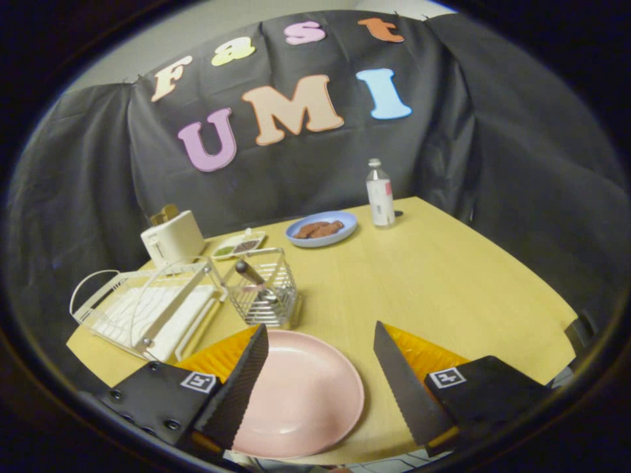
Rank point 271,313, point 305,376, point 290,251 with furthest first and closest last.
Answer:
point 290,251 → point 271,313 → point 305,376

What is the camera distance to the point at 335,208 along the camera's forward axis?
895 mm

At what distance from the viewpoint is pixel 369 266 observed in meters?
0.42

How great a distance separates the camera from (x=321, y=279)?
419mm

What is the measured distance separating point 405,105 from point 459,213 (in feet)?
1.91

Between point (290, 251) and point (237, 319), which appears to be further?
point (290, 251)

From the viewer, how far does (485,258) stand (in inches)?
12.66

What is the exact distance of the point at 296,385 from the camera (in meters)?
0.20

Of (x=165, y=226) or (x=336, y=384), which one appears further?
(x=165, y=226)

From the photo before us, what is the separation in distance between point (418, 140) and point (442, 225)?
1.503ft

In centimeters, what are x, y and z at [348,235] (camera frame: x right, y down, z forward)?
(8.2, -0.3, 54.0)

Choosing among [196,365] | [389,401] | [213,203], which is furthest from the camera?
[213,203]

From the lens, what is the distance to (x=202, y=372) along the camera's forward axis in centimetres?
7.4

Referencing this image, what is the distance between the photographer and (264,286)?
0.26 m

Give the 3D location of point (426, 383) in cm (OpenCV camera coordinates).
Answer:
(4.7, 7.1, 6.1)

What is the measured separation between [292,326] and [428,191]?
800 mm

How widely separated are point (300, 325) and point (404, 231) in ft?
1.20

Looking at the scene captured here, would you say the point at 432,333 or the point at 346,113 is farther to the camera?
the point at 346,113

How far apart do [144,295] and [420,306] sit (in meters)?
0.66

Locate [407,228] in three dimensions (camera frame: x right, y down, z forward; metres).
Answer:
(0.240, -0.024, 0.525)

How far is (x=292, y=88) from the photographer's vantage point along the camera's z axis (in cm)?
68.2

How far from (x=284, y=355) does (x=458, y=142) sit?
1003 mm

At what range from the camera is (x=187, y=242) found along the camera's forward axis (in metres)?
0.63
